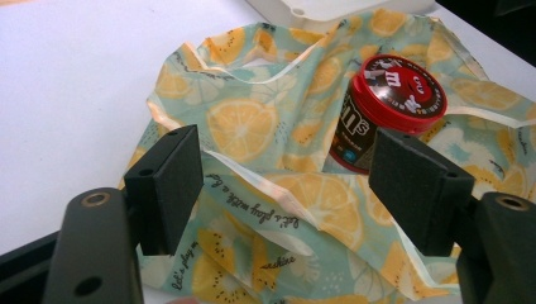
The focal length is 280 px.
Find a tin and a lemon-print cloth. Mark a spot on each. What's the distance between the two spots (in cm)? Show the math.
Tin: pixel (395, 98), depth ≈ 17.9 cm
Lemon-print cloth: pixel (292, 238), depth ≈ 12.4 cm
Difference in the image plane ≈ 10.4 cm
Depth difference = 17.9 - 12.4 = 5.5 cm
Total distance = √(difference in the image plane² + depth difference²) = √(10.4² + 5.5²) = 11.8 cm
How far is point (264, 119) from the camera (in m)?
0.181
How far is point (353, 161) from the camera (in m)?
0.221
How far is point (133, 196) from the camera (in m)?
0.072
